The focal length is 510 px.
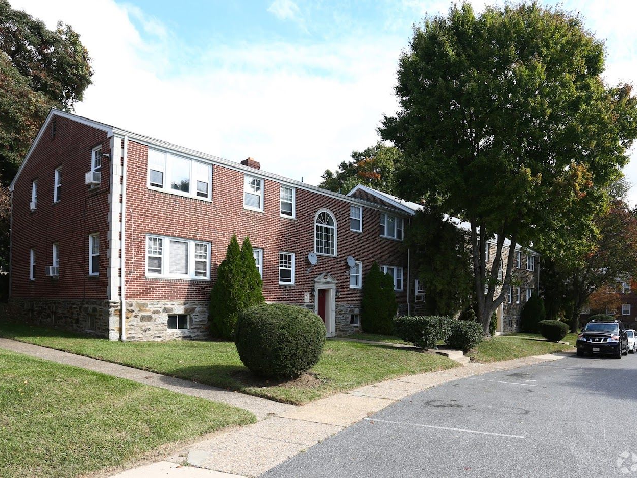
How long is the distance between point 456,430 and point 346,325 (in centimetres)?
1646

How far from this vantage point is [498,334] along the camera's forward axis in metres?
36.1

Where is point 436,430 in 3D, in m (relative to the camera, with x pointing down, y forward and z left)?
(2.95, 7.84, -1.82)

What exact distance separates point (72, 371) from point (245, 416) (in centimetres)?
375

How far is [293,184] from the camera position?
21.7 meters

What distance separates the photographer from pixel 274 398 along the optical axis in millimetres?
9560

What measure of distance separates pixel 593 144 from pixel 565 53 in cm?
412

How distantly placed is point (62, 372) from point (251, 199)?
11722 millimetres

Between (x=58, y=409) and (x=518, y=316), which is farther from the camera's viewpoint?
(x=518, y=316)

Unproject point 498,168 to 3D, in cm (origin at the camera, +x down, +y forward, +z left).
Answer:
(-306, 2216, -783)

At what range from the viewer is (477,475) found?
19.0 feet

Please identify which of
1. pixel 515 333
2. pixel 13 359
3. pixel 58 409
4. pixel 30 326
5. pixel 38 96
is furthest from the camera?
pixel 515 333

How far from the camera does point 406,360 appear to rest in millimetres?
15719

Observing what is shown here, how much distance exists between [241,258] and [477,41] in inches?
569

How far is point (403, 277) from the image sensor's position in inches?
1117

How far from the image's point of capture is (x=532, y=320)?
132ft

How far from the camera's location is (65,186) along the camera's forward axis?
1911 centimetres

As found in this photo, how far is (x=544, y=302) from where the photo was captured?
149 feet

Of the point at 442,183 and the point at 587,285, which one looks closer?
the point at 442,183

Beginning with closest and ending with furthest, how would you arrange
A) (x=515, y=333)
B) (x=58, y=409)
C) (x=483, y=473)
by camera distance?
(x=483, y=473) → (x=58, y=409) → (x=515, y=333)

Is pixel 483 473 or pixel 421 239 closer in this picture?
pixel 483 473

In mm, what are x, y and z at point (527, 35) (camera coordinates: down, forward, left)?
(-8731, 21856, -8972)

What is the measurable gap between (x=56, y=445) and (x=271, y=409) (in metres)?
3.70
